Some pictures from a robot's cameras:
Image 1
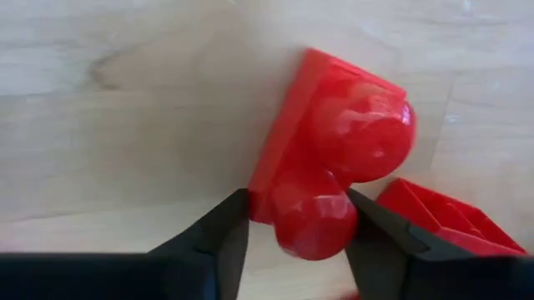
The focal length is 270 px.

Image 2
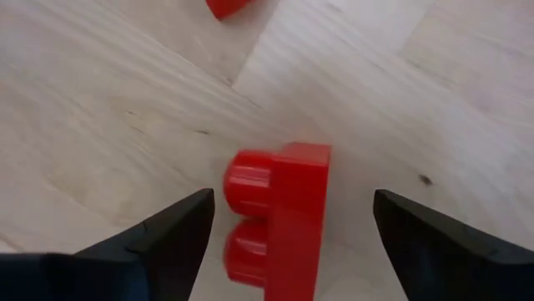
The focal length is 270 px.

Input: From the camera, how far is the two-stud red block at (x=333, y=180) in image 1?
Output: 8.5 cm
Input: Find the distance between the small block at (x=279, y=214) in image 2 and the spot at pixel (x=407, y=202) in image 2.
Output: 4.3 cm
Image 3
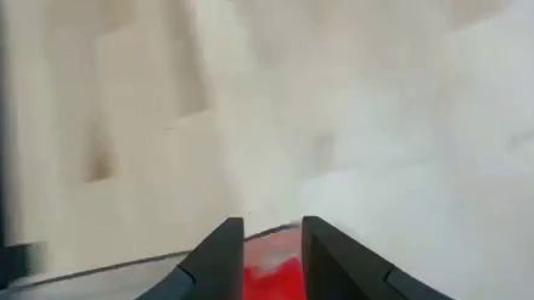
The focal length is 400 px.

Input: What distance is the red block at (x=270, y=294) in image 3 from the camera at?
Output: 24.6 cm
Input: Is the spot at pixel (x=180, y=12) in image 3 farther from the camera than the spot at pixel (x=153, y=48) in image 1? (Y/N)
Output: Y
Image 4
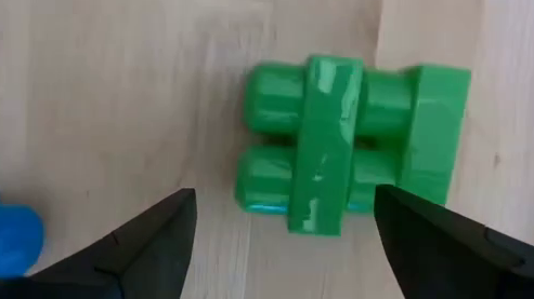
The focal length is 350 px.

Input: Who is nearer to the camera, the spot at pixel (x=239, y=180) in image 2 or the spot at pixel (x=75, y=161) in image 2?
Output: The spot at pixel (x=239, y=180) in image 2
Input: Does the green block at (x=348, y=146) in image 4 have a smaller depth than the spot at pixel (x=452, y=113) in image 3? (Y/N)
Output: Y
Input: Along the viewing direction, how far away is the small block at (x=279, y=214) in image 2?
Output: 9.2 cm
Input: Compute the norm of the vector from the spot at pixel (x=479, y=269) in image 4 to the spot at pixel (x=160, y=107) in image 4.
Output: 11.9 cm
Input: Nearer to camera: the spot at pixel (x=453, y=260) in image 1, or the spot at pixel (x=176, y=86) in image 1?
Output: The spot at pixel (x=453, y=260) in image 1
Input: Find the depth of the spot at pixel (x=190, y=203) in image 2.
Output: 8.7 cm
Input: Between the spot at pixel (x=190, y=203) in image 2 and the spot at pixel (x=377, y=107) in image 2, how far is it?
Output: 8.4 cm
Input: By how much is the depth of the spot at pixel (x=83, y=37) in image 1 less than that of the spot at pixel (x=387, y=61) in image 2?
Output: 2.7 cm
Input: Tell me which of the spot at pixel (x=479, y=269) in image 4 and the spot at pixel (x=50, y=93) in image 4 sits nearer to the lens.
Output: The spot at pixel (x=479, y=269) in image 4
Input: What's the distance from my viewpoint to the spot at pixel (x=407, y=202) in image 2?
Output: 9.0 cm
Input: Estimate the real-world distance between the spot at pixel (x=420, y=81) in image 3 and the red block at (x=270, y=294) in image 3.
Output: 18.8 cm
